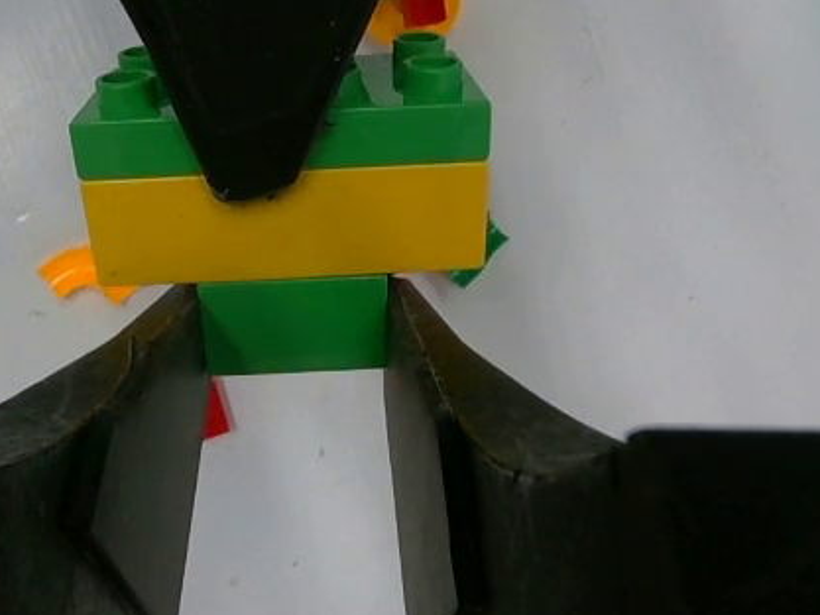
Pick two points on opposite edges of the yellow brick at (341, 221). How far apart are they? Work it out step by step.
Actual span ~ 6.2 cm
Edge pixels: (90, 234), (483, 215)
Span in pixels = sqrt((483 - 90)**2 + (234 - 215)**2) = 393 px
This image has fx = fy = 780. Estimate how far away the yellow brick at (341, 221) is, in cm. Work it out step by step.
Depth = focal length * actual span / span in pixels = 780 * 6.2 / 393 = 12.3 cm
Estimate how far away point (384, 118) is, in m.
0.116
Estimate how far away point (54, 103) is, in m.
0.319
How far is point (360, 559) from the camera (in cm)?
35.1
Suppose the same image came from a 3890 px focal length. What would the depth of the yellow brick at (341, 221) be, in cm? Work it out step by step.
Depth = focal length * actual span / span in pixels = 3890 * 6.2 / 393 = 61.4 cm
